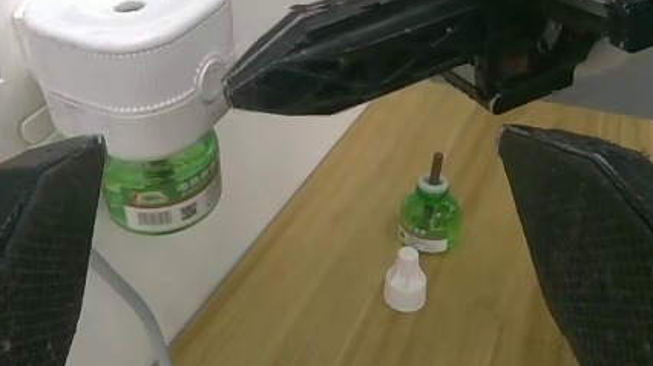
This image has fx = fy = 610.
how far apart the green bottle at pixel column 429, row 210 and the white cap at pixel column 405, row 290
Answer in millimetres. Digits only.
59
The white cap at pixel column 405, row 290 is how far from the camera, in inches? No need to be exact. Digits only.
16
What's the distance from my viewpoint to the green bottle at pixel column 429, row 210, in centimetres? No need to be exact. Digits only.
42
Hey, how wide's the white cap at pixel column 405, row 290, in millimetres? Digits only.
26
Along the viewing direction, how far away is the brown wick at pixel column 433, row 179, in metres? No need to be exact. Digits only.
0.41
